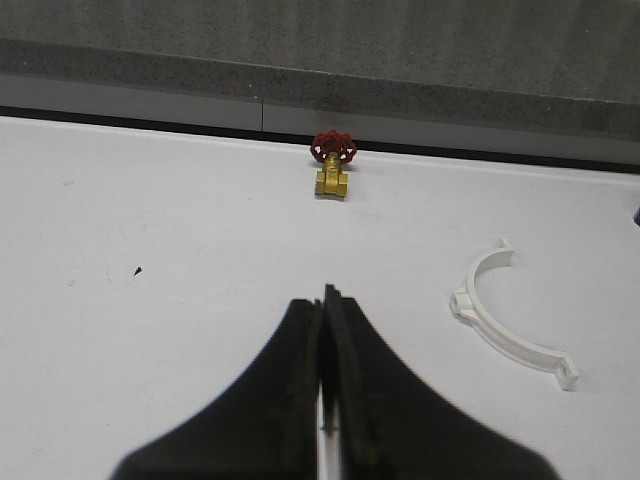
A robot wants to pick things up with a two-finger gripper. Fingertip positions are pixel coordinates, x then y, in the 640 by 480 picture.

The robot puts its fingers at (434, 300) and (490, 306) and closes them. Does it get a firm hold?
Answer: Yes

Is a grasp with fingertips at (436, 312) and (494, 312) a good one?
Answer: Yes

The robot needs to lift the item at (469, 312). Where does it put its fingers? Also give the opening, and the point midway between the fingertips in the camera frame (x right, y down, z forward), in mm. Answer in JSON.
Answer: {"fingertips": [[440, 307], [486, 307]], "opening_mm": 41, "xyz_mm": [122, 77, 421]}

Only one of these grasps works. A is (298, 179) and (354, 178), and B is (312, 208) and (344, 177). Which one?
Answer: A

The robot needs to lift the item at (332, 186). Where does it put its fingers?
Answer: [[306, 168], [356, 173]]

